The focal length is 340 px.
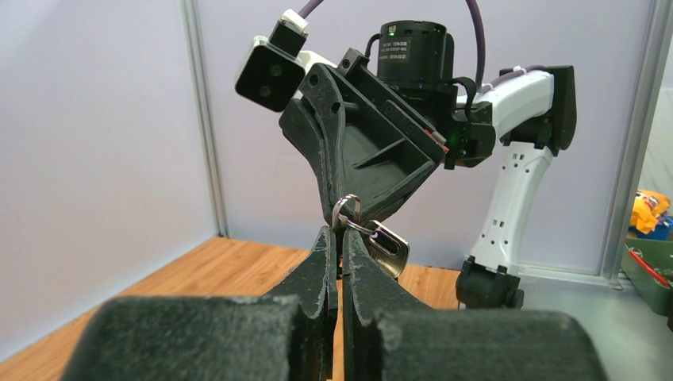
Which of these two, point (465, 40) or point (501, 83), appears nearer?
point (501, 83)

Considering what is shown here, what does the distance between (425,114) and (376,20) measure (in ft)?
1.829

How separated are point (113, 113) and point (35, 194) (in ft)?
0.736

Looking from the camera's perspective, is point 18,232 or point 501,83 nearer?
point 501,83

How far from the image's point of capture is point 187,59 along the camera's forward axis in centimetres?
91.4

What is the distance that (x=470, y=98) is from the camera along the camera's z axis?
1.107 ft

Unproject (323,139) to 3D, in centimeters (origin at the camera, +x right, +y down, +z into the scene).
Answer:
(-1.2, -3.3, 20.6)

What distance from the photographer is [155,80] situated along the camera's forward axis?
32.58 inches

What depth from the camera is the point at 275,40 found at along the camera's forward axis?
0.805 feet

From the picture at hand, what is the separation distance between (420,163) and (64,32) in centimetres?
76.9

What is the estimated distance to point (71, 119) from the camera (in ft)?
2.157

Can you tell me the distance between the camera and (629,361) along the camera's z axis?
0.519 meters

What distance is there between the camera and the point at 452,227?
828 millimetres

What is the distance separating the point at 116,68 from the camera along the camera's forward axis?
73.2 centimetres

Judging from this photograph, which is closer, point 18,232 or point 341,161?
point 341,161

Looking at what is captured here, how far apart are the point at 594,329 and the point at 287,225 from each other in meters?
0.741

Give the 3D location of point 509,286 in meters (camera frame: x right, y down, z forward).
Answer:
(0.239, 0.132, 0.488)
